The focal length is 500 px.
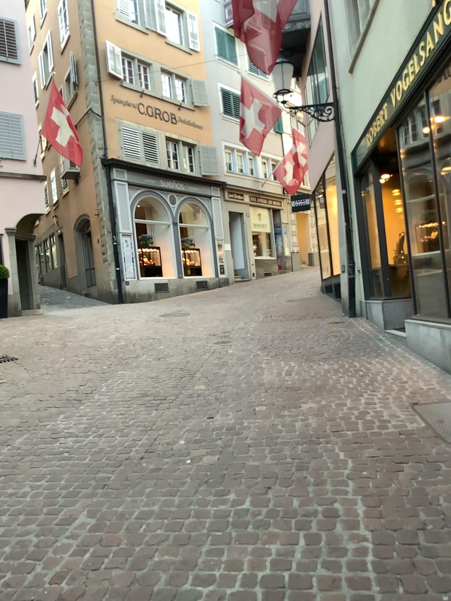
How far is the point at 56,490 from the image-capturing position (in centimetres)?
299

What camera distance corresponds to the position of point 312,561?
2068 millimetres

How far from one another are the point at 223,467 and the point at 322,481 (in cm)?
64

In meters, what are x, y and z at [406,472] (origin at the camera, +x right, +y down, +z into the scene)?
(1.00, 0.98, 2.74)

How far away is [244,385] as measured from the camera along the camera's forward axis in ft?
16.2

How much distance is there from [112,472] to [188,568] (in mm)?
1199

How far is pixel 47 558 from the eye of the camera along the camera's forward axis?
2.30 m

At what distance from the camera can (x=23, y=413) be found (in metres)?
4.62

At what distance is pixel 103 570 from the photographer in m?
2.17

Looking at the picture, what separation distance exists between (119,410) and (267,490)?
7.03ft

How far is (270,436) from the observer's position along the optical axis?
349 centimetres

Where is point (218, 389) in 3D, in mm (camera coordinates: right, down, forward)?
(-59, 942, 4895)

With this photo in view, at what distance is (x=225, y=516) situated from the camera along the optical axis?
8.15 feet

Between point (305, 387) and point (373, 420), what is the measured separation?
107cm

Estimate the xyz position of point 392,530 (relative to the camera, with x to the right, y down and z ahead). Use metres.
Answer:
(0.75, 1.05, 2.21)

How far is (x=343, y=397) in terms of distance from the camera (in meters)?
4.20
